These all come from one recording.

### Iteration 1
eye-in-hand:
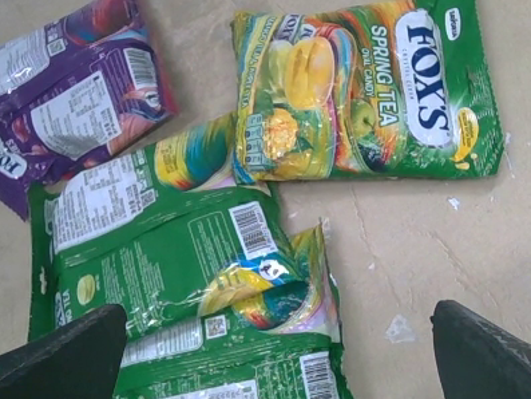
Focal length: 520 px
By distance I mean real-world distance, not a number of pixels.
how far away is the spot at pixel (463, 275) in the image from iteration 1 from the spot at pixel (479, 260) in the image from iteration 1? The distance is about 13 mm.
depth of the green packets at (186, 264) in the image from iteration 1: The camera is 295 mm from the green packets at (186, 264) in the image from iteration 1.

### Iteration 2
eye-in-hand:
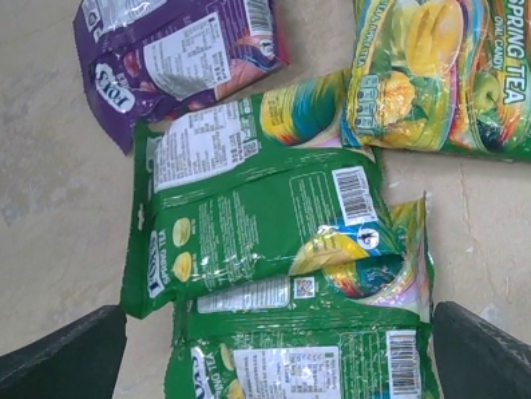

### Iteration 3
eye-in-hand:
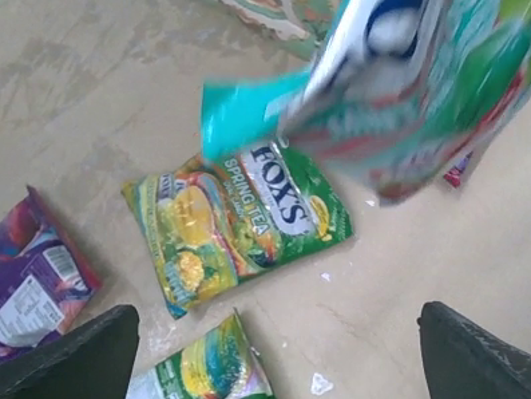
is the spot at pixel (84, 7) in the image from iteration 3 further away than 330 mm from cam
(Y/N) Y

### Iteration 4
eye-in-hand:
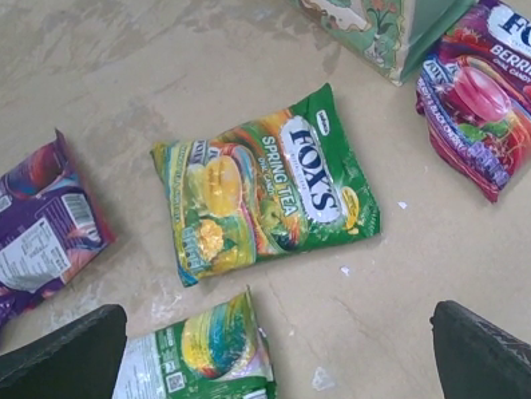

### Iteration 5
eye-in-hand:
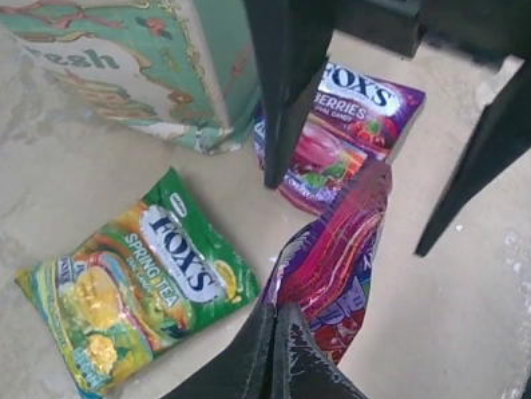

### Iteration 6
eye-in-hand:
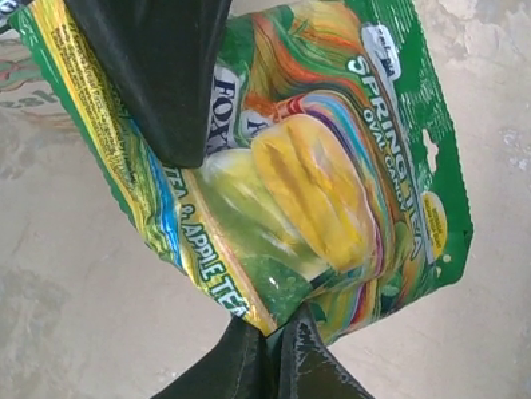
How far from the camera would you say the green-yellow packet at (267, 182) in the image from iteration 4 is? It's about 412 mm away.
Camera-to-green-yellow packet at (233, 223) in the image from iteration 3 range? It's about 419 mm away.
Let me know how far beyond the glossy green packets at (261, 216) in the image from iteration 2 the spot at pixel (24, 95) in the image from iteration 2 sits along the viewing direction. By about 135 mm.
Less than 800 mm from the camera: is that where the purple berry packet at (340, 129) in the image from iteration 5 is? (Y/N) Y
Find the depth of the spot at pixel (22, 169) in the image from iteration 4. Depth: 461 mm.
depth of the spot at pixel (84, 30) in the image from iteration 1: It's roughly 376 mm from the lens.
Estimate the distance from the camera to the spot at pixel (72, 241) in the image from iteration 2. Roughly 380 mm.
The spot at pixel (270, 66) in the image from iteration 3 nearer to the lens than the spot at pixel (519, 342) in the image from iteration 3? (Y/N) N
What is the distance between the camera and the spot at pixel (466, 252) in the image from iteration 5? The camera is 437 mm from the spot at pixel (466, 252) in the image from iteration 5.
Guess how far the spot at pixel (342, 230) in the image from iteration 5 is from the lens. 168 mm, roughly.
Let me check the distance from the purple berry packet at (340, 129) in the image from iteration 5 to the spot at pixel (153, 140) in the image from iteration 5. About 179 mm apart.
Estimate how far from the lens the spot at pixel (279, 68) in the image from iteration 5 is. Roughly 197 mm from the viewpoint.
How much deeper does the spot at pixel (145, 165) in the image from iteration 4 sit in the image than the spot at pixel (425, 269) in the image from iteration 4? By about 80 mm.
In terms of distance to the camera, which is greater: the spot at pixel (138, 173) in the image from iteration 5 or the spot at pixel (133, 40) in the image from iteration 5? My answer is the spot at pixel (138, 173) in the image from iteration 5.
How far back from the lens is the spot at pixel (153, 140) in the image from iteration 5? The camera is 504 mm from the spot at pixel (153, 140) in the image from iteration 5.
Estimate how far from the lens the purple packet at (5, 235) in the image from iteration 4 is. Maybe 439 mm.
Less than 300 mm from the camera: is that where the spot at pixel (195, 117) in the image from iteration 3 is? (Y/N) N
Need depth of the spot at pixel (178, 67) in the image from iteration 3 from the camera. 514 mm, roughly.
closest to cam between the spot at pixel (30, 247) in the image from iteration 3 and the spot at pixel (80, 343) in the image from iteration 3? The spot at pixel (80, 343) in the image from iteration 3 is in front.
